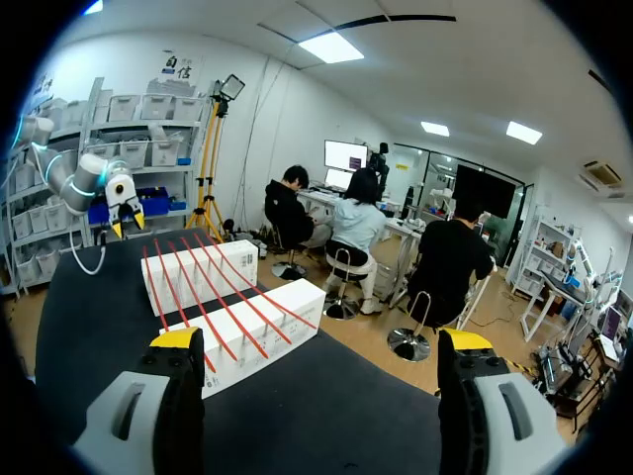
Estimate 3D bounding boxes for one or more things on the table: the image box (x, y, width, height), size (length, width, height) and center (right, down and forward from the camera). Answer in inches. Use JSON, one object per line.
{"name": "white cardboard box", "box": [189, 279, 136, 120], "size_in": [9.5, 3.1, 4.3], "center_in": [-3.9, 6.3, 11.9]}

